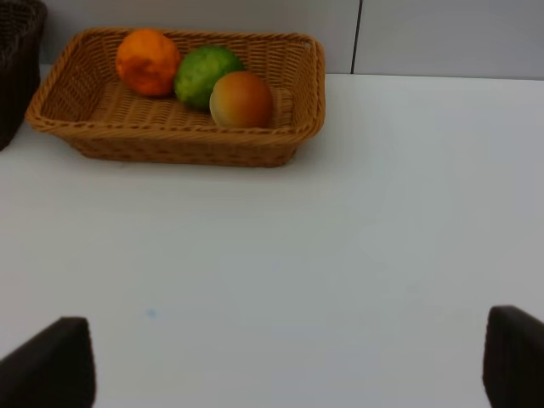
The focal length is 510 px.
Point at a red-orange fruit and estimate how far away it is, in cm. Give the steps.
Position in the image: (243, 99)
Edges: (210, 99), (272, 99)
Size in the image = 272 - 210 = 62 px
Actual size: about 6.7 cm
Distance = focal length * actual size / size in the image = 510 * 6.7 / 62 = 55.1 cm
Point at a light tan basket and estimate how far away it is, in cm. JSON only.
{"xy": [178, 146], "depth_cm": 52.3}
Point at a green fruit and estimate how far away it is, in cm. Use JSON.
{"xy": [206, 74], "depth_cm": 56.4}
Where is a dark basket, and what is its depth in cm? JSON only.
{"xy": [17, 69], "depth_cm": 54.4}
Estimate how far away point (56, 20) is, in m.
0.648
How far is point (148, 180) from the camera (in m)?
0.545
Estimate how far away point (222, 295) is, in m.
0.446
